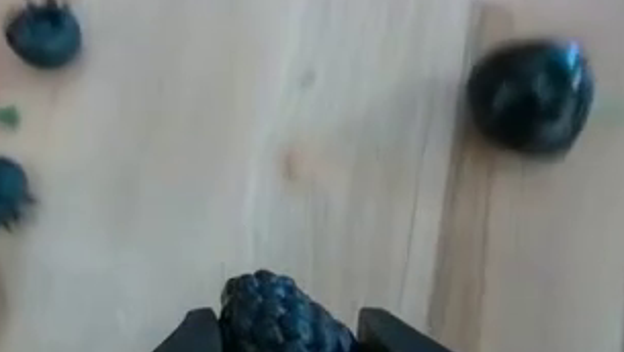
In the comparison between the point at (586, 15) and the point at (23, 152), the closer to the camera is the point at (23, 152).
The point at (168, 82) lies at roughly 15 centimetres from the camera.
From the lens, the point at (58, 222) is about 14 centimetres away.
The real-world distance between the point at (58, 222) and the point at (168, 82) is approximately 4 centimetres.
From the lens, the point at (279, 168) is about 15 centimetres away.
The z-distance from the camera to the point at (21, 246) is 13 centimetres.
